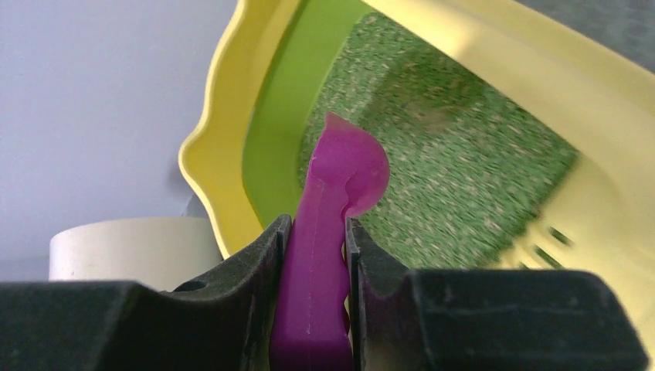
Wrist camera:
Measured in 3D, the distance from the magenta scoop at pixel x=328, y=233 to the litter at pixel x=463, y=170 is 0.163 m.
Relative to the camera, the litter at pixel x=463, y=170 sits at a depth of 0.255 m.
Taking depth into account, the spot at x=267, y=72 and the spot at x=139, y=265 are 0.309 m apart.
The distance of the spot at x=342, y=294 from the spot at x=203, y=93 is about 0.499 m.
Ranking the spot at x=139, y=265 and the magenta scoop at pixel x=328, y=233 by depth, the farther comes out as the spot at x=139, y=265.
